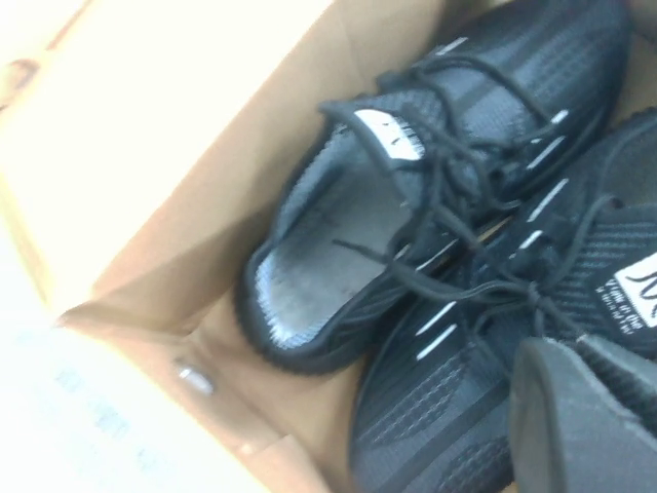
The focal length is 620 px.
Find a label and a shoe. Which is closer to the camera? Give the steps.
Label: pixel (402, 144), depth ~ 26.2 cm
Shoe: pixel (466, 133), depth ~ 29.7 cm
Compare the depths: 26.2 < 29.7
Answer: label
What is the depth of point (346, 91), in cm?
31.9
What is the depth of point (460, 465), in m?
0.288
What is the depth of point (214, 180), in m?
0.282
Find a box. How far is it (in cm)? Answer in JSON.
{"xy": [151, 144], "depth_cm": 28.2}
